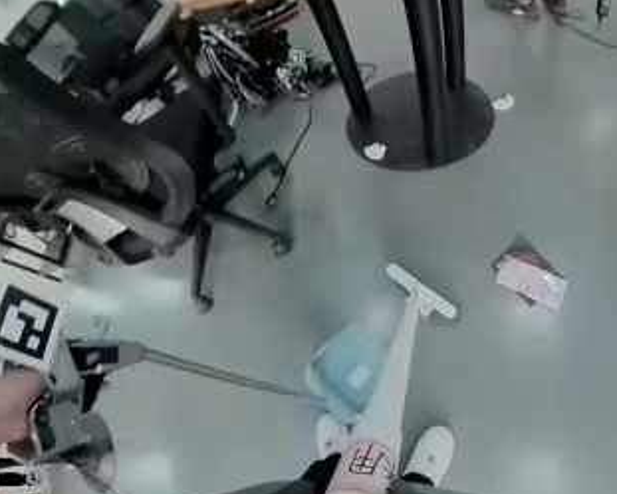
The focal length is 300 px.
<question>Assess if the point at (348,187) is at a larger distance from the camera than the point at (370,340).</question>
<answer>yes</answer>
<question>Range to the point at (481,393)?</question>
<answer>68.9 cm</answer>
<question>How far into the scene is the point at (223,350), counting from the camera?</question>
<answer>111.2 cm</answer>
<question>Report the depth value at the point at (510,441).</question>
<answer>59.4 cm</answer>
